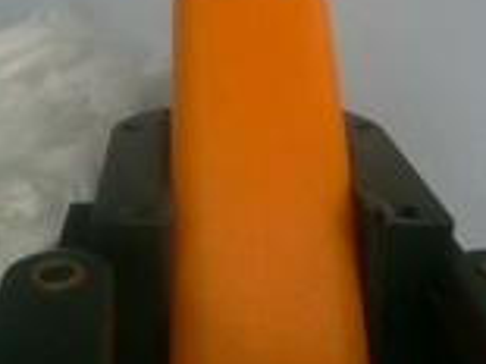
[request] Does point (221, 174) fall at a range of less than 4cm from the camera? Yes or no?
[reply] No.
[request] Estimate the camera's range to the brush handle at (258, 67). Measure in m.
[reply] 0.094m.
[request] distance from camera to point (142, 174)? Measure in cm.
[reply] 8.8cm.
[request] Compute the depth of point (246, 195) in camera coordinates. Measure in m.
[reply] 0.085m.
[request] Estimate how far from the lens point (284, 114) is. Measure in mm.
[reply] 91mm.
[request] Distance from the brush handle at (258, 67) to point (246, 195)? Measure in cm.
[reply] 2.0cm.
